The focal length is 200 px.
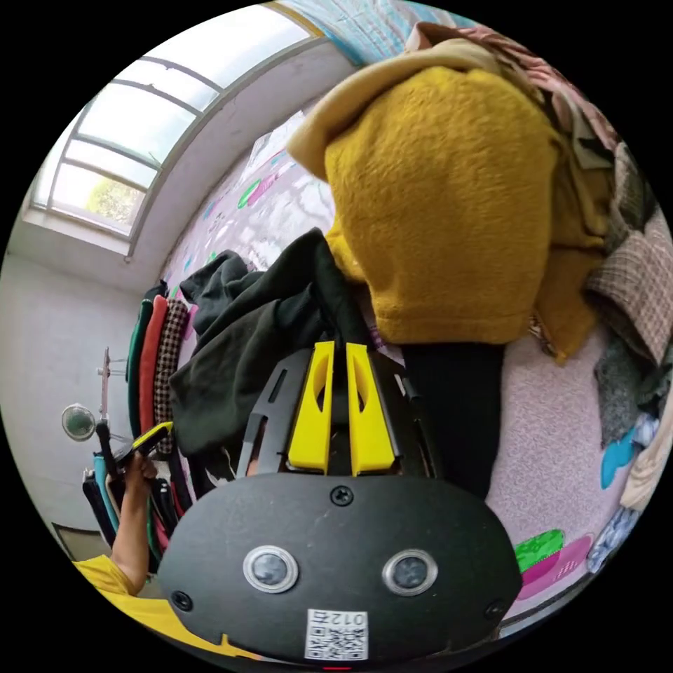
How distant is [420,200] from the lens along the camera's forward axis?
0.10m

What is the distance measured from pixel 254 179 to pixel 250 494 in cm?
95.3

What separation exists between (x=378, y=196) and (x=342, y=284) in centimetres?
10.8

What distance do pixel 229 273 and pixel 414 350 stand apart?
35.6cm

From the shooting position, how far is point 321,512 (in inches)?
1.57

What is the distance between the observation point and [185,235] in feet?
3.66

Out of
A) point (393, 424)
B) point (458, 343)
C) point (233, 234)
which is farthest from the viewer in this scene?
point (233, 234)

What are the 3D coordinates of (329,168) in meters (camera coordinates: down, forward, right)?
(-0.133, 0.112, -0.007)

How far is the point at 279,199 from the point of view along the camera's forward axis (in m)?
0.42

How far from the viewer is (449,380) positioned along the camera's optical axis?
0.561 ft

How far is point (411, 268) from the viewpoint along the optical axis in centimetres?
13.4

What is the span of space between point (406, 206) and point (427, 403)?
17.1cm

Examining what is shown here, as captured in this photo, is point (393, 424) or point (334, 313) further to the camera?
point (334, 313)

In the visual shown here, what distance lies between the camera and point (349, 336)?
0.20m

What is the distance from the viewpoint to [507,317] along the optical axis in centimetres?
12.2

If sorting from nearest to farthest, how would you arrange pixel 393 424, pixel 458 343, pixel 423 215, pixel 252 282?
pixel 393 424 → pixel 423 215 → pixel 458 343 → pixel 252 282

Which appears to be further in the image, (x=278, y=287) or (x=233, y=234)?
(x=233, y=234)

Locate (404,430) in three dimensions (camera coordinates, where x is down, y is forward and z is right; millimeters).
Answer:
(33, 68, 25)

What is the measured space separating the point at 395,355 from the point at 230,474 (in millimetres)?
388

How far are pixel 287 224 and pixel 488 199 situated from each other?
15.43 inches

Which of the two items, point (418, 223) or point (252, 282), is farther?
point (252, 282)

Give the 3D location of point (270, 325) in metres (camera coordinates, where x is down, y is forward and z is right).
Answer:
(-0.023, 0.226, -0.082)

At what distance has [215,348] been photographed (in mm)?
281
